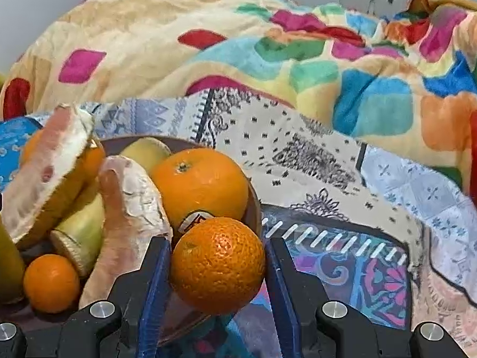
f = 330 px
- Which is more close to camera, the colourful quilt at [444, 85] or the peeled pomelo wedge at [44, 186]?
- The peeled pomelo wedge, I think.
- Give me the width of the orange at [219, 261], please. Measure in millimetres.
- Roughly 35 mm.
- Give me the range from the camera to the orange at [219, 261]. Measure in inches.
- Maybe 4.2 in.
